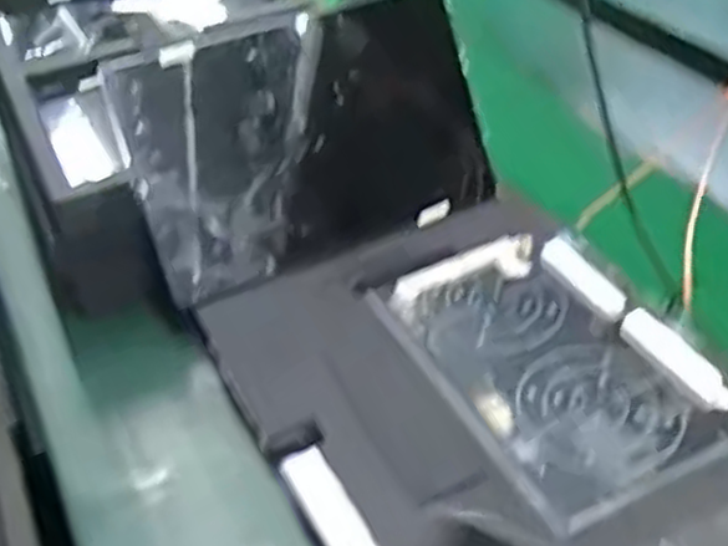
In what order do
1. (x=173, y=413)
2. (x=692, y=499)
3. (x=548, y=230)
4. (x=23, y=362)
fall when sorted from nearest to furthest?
1. (x=692, y=499)
2. (x=173, y=413)
3. (x=548, y=230)
4. (x=23, y=362)

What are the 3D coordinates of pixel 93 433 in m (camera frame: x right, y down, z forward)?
(-0.175, 0.103, 0.604)

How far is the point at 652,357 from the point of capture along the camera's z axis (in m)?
0.57

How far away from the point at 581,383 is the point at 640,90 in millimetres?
603

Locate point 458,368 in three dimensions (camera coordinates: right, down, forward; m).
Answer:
(0.055, 0.056, 0.565)

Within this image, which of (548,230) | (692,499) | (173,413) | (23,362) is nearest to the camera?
(692,499)

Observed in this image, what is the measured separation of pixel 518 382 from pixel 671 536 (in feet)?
0.38

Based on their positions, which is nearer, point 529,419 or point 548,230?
point 529,419

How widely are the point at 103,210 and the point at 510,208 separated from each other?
0.937 feet

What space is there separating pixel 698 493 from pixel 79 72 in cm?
53.2

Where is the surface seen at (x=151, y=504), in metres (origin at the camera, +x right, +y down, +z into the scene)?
(-0.124, 0.133, 0.547)

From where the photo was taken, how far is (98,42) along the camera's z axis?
31.20 inches

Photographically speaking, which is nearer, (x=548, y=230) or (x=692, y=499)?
(x=692, y=499)

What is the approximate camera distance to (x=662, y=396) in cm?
54.3

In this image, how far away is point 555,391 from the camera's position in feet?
1.81

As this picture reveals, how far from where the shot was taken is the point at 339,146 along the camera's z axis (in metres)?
0.86

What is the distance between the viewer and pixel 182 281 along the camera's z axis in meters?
0.62

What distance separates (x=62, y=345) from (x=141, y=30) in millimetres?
304

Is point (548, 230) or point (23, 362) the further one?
point (23, 362)

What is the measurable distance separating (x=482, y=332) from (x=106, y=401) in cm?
25.1

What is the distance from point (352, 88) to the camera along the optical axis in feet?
2.72

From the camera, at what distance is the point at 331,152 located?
85.8 centimetres

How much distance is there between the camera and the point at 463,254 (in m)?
0.65
